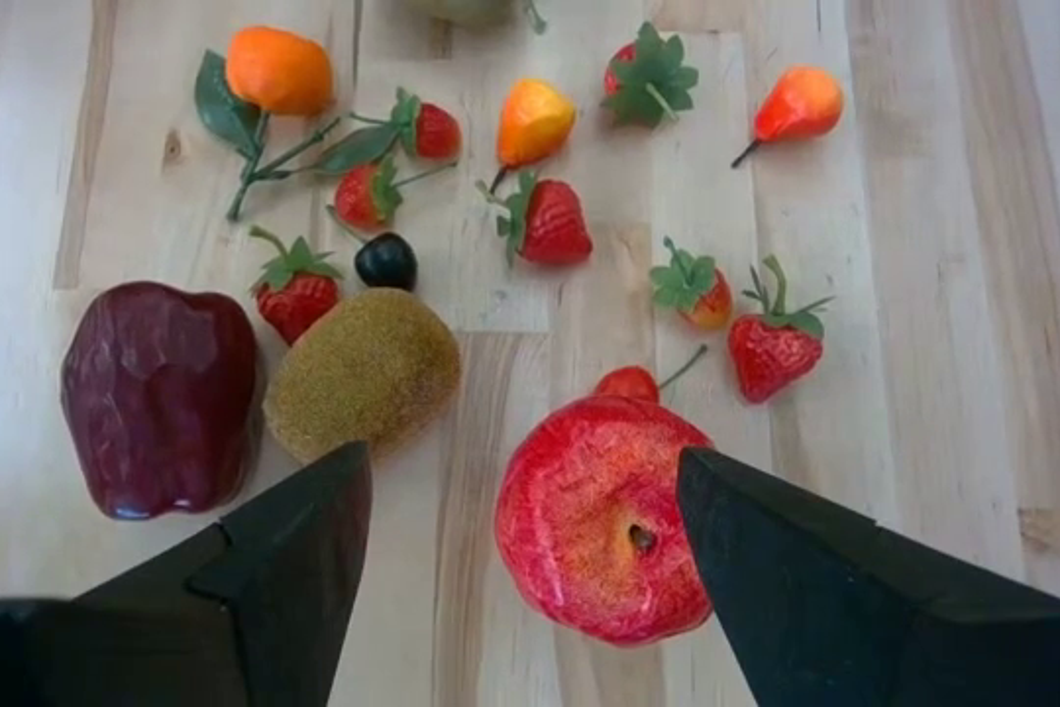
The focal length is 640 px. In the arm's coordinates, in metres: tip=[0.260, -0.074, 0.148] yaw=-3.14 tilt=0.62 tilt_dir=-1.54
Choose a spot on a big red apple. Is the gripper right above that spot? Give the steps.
Big red apple: at (605, 519)
Where the gripper would land: (508, 501)
Gap right in the picture ≈ 0.028 m
Gap up in the picture ≈ -0.006 m
Picture right, in the arm's axes = (cos(yaw), sin(yaw)) = (cos(-3.14), sin(-3.14)) = (-1.000, -0.002)
Picture up, in the arm's axes = (-sin(yaw), cos(yaw)) = (0.002, -1.000)
Move = gap right × picture right + gap up × picture up = 0.028 × (-1.000, -0.002) + (-0.006) × (0.002, -1.000) = (-0.028, 0.006) m
New position = tip + move = (0.260, -0.074) + (-0.028, 0.006) = (0.232, -0.068) m
Length of the move = √((-0.028)² + 0.006²) = 0.029 m
Lined up (within 0.02 m)? 0.029 ≥ 0.02, so no
